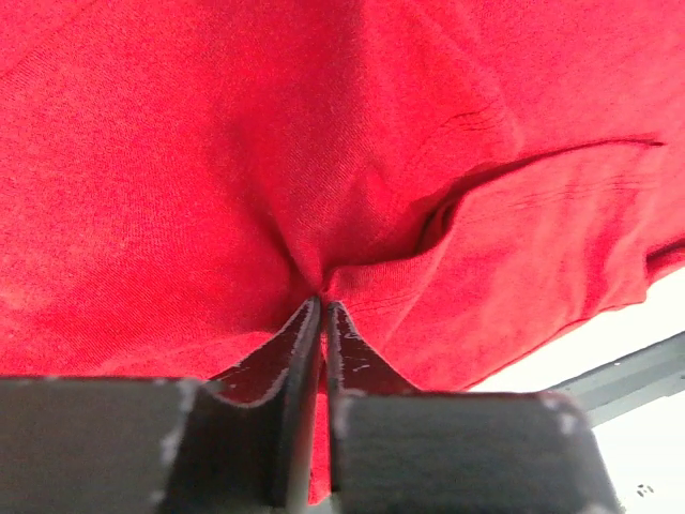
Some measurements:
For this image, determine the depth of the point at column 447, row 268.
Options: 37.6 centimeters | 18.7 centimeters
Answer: 18.7 centimeters
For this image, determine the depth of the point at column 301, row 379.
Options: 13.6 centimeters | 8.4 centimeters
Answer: 8.4 centimeters
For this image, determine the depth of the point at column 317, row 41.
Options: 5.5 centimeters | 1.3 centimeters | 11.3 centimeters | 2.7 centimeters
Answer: 11.3 centimeters
